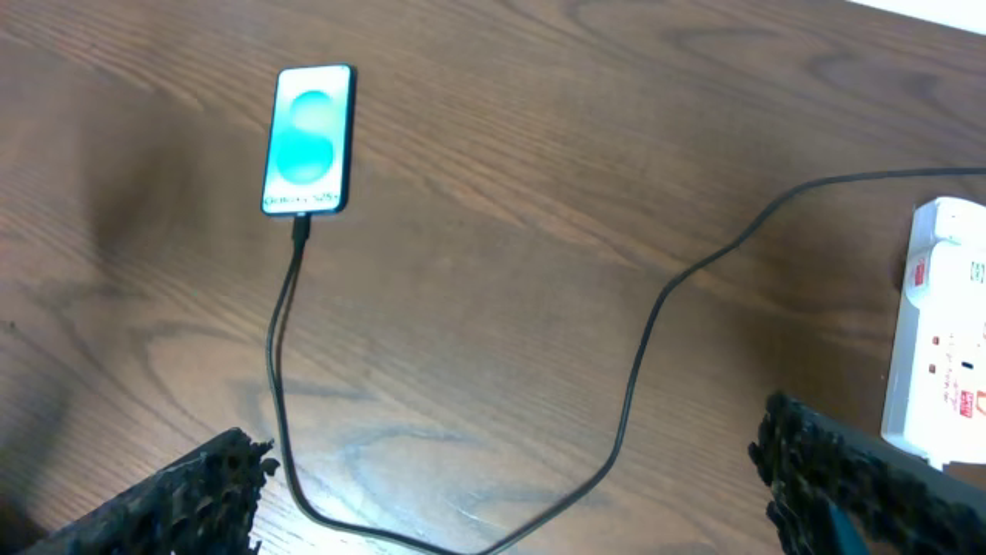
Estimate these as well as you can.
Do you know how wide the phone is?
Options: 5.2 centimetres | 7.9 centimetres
7.9 centimetres
